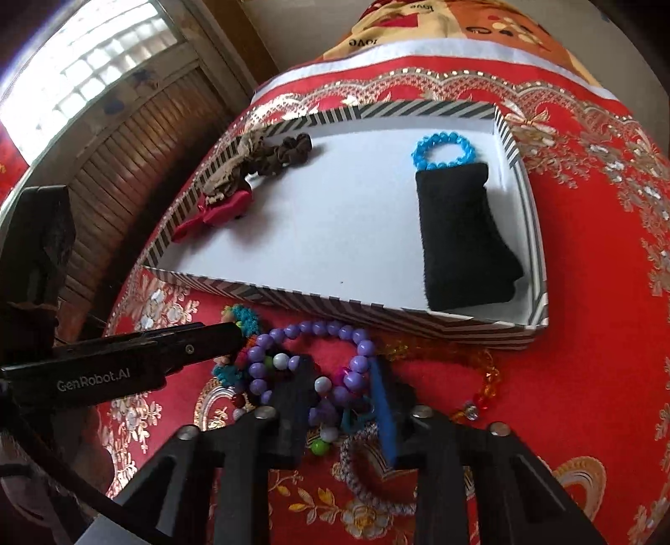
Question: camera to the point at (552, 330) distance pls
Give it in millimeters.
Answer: 107 mm

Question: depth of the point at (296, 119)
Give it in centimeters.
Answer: 25.7 cm

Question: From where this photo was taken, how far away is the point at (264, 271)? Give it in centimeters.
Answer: 19.5 cm

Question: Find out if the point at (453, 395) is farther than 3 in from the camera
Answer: yes

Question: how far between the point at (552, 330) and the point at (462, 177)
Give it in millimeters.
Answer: 107 mm

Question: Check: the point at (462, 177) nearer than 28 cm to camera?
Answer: yes

